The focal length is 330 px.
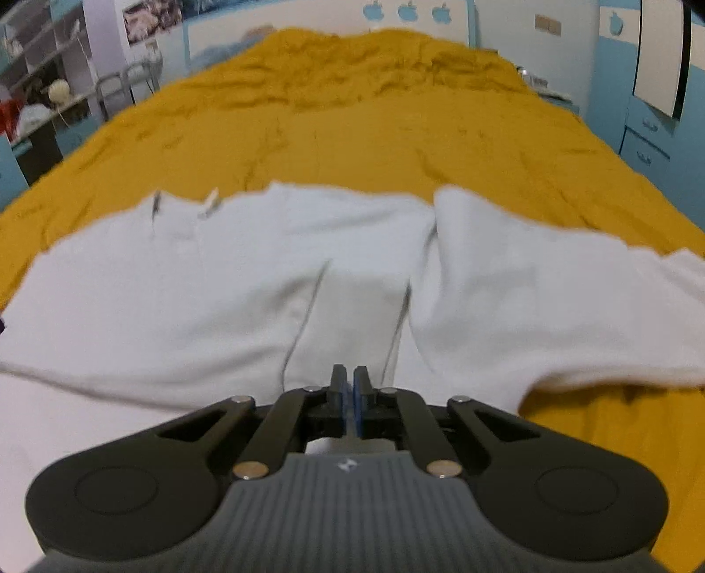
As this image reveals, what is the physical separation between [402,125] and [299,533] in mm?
556

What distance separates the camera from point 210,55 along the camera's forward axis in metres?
1.06

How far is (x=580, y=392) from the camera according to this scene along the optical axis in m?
0.15

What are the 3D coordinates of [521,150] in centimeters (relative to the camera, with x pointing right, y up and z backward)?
(26.1, 22.2, -41.0)

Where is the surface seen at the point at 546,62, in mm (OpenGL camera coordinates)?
(1150, 1362, -1277)

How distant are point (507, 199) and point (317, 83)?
0.87 meters

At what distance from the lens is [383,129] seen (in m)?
0.48

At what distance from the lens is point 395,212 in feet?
0.95

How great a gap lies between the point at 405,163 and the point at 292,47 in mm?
1106

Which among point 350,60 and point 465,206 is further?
point 350,60

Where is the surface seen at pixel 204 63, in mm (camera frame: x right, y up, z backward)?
(-613, 999, -1046)

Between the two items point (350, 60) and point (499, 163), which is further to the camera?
point (350, 60)

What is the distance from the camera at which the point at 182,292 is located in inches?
9.74

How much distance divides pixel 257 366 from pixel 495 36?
2002 millimetres

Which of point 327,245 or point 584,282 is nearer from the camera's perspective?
point 584,282

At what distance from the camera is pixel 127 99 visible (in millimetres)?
1368

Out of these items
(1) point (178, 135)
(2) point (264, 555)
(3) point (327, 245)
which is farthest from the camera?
(1) point (178, 135)

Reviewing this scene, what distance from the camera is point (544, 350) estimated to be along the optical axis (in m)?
0.15

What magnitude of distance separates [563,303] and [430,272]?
0.318 ft

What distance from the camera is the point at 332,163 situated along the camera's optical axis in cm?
38.9

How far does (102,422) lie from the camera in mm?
160

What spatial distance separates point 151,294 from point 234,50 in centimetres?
138.3

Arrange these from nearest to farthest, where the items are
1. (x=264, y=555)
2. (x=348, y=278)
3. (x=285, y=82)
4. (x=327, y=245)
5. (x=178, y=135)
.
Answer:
(x=264, y=555)
(x=348, y=278)
(x=327, y=245)
(x=178, y=135)
(x=285, y=82)
